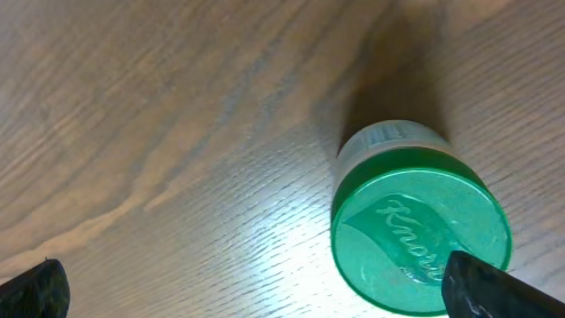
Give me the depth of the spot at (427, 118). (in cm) About 21.4 centimeters.
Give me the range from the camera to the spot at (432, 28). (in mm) It's about 199 millimeters away.
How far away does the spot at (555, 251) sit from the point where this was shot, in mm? Its depth is about 225 millimeters.
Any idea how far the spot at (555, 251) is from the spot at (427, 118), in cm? My estimate is 10.6 centimeters.
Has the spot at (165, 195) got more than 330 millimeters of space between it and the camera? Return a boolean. False
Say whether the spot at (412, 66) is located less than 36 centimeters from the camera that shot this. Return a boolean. True
